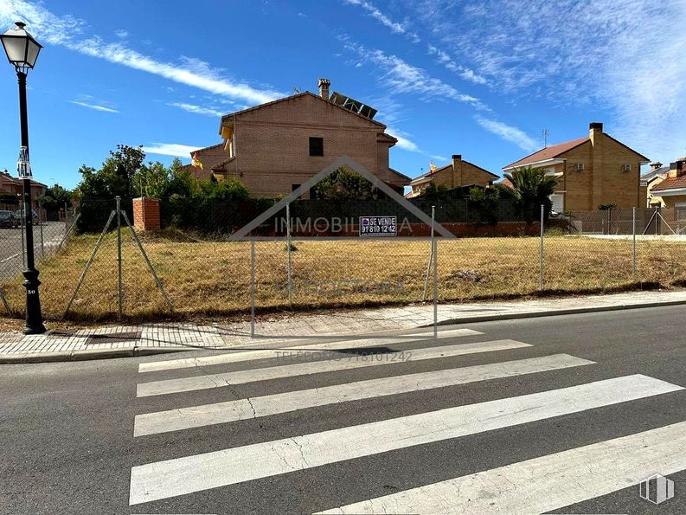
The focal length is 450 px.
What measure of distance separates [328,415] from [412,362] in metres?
1.92

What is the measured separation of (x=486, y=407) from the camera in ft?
13.7

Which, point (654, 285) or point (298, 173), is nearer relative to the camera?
point (654, 285)

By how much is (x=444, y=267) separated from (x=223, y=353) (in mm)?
7561

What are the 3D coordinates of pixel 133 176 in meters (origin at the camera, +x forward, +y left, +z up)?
(44.62, 20.56, 7.98)

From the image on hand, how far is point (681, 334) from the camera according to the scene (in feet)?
22.9

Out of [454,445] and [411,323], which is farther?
[411,323]

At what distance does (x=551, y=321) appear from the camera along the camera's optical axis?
8359 millimetres

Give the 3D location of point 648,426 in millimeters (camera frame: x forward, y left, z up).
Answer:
(3734, -2509, -1386)

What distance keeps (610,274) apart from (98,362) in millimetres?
12787

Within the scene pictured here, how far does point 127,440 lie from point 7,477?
78 centimetres

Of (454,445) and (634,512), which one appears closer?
(634,512)

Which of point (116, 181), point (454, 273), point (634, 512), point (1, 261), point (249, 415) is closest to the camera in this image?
point (634, 512)

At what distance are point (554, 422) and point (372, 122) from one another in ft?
104

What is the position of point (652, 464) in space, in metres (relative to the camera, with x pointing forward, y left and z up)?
(3.15, -2.15, -1.43)

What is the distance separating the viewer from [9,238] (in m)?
24.4

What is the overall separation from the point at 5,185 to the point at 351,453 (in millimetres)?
74365

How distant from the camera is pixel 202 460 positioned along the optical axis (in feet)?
10.8

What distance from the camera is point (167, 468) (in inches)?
126

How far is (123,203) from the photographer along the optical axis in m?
21.8

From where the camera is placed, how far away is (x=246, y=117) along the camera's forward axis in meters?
31.0

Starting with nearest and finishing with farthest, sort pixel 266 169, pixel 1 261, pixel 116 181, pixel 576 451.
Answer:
pixel 576 451 < pixel 1 261 < pixel 266 169 < pixel 116 181

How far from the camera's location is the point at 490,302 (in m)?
10.2
